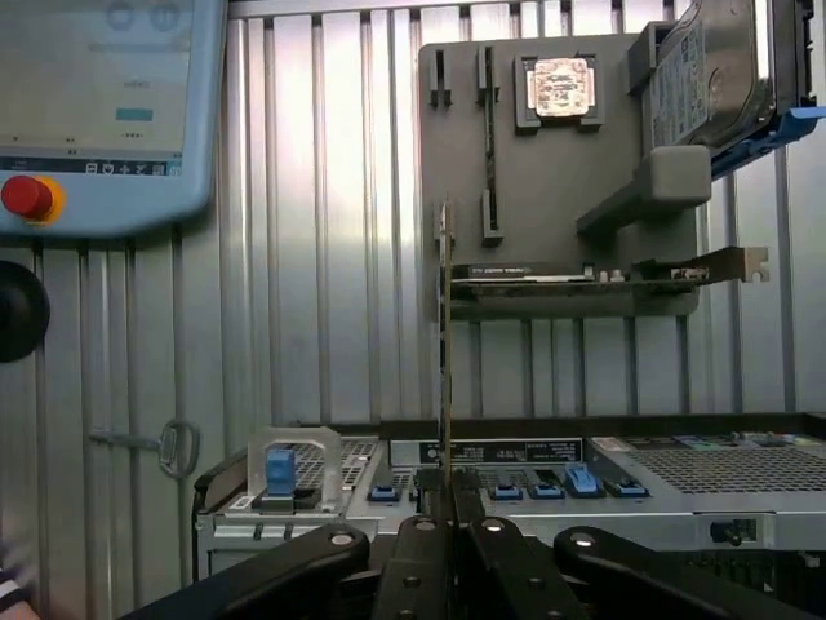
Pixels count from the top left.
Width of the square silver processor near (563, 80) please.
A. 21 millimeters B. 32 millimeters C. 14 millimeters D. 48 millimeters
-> D. 48 millimeters
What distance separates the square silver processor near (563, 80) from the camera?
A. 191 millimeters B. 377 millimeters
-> B. 377 millimeters
